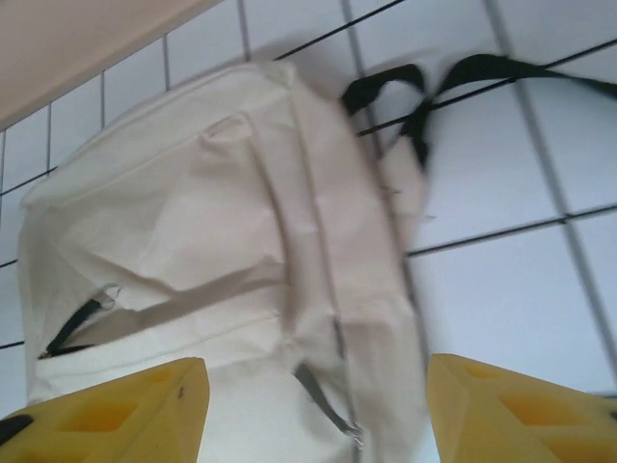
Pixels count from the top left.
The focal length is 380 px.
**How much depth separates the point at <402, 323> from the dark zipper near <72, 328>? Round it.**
5cm

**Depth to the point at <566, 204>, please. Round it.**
23cm

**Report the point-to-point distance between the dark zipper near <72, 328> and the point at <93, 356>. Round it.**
4cm

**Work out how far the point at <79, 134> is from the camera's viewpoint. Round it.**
45cm

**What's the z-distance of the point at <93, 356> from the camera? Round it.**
26cm

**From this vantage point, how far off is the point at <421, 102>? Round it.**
27cm

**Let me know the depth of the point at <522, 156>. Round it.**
24cm

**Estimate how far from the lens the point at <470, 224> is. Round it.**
25cm

